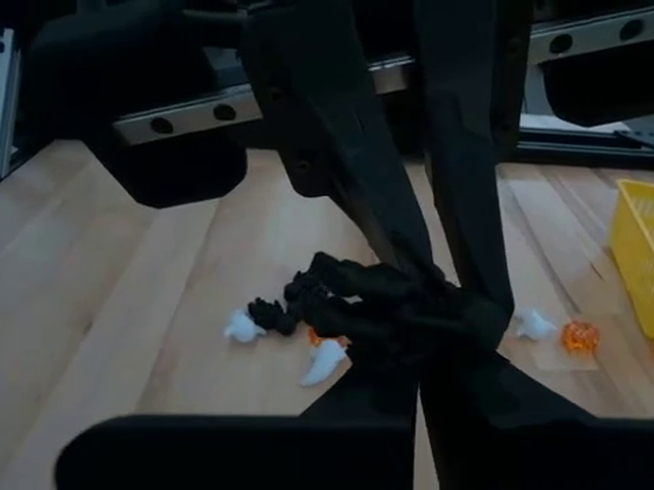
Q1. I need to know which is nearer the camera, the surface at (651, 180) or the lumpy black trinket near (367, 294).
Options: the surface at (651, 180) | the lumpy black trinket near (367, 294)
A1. the lumpy black trinket near (367, 294)

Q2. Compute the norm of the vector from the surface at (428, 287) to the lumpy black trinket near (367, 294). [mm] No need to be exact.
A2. 12 millimeters

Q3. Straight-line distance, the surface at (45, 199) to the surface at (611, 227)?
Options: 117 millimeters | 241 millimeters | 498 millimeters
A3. 498 millimeters

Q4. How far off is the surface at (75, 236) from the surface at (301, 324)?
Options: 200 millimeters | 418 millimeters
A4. 200 millimeters

